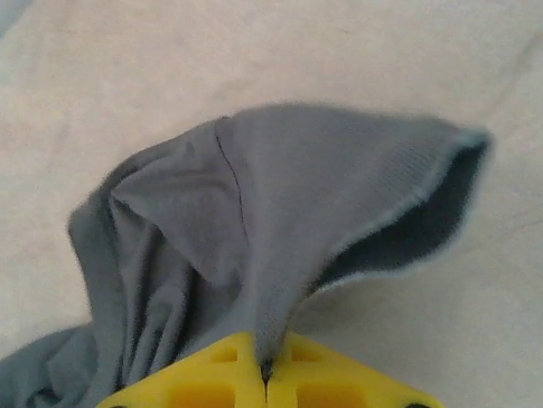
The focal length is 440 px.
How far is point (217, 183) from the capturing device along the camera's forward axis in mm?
281

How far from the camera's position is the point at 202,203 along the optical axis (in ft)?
0.935

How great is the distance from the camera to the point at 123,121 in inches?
13.38

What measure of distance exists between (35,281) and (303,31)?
335 mm

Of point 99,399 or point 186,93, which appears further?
point 99,399

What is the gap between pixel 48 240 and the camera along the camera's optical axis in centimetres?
39.5

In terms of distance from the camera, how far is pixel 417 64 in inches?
9.06

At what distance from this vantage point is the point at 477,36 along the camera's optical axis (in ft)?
0.707

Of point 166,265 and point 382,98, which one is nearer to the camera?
point 382,98

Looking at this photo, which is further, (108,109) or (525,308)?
(108,109)

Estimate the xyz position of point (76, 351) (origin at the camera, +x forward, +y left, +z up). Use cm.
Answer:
(35.5, 15.9, -12.0)

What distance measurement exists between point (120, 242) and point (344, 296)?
175 millimetres

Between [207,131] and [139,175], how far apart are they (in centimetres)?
6.1

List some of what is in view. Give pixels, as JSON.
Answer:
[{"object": "pale hem", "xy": [411, 201]}]

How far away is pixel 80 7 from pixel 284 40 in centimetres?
20.5

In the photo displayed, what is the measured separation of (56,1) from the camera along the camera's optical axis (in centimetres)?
37.7

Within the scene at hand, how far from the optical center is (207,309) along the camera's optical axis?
29.9 centimetres

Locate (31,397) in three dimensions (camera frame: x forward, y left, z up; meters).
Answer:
(0.375, 0.207, -0.167)
